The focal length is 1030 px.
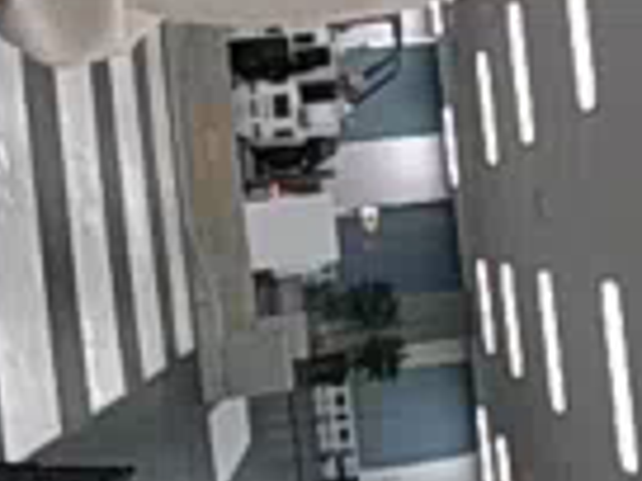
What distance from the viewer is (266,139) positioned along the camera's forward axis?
9.653m

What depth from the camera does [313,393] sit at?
1102.9 cm

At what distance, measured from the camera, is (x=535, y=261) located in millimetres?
8928

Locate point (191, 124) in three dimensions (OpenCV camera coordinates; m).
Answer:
(-0.842, -0.782, 7.127)

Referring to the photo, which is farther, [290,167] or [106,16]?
[290,167]

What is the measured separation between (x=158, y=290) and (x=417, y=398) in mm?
5762

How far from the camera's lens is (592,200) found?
669.0 centimetres

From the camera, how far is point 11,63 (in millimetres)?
3624

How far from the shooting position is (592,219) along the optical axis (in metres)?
6.754

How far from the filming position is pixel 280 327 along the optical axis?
26.570 ft

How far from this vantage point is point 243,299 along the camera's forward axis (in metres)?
7.926

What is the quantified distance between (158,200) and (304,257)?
3350 millimetres

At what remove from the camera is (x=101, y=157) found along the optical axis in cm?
472.3

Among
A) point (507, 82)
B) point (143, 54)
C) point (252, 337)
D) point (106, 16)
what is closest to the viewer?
point (106, 16)

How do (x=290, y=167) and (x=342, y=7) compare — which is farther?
(x=290, y=167)

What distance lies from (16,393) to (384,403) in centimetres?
790.8

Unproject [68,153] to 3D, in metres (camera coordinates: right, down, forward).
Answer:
(-0.962, -0.344, 4.210)

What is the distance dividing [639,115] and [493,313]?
4584 mm

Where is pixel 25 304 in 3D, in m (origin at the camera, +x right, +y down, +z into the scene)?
(-0.929, 0.203, 3.510)

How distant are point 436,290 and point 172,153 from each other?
503.2 centimetres

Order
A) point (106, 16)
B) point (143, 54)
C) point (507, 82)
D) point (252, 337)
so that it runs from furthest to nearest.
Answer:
point (507, 82) → point (252, 337) → point (143, 54) → point (106, 16)

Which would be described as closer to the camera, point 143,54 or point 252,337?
point 143,54

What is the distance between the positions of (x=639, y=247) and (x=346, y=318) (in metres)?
5.558
